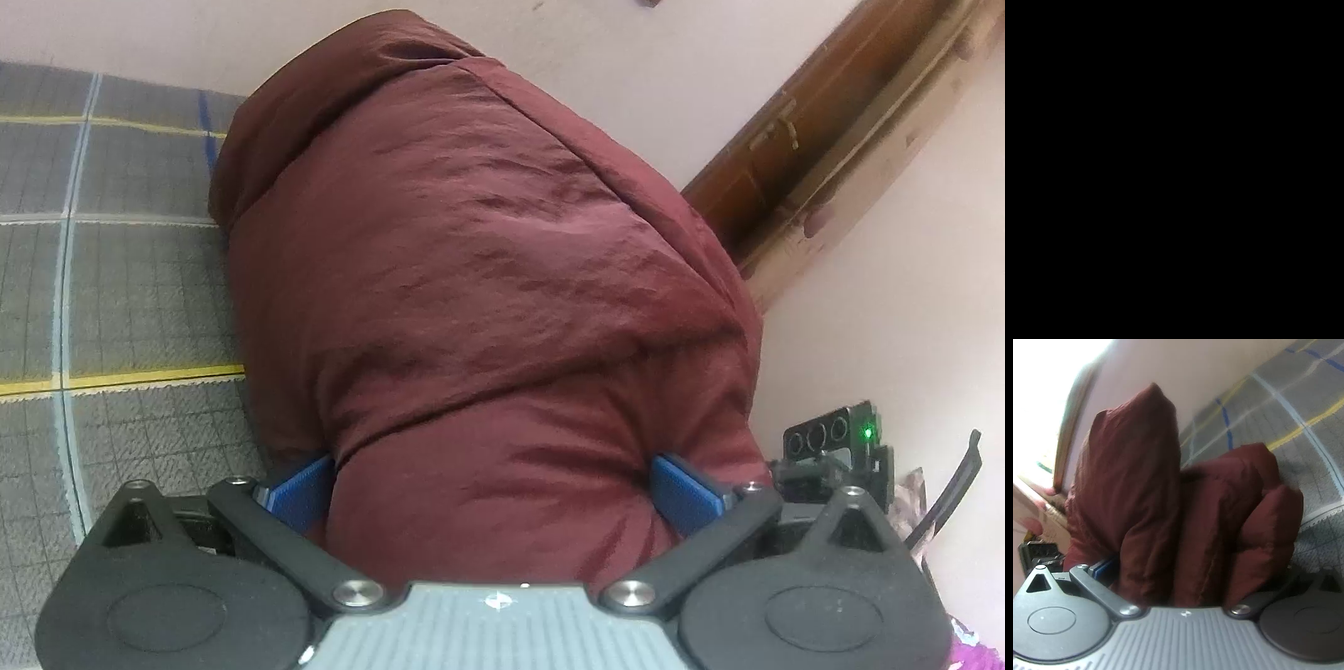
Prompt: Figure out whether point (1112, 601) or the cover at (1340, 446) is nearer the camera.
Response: point (1112, 601)

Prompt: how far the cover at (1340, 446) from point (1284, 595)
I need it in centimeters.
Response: 14.2

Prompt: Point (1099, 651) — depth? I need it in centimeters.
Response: 3.5

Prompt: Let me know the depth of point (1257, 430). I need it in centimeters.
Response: 24.3

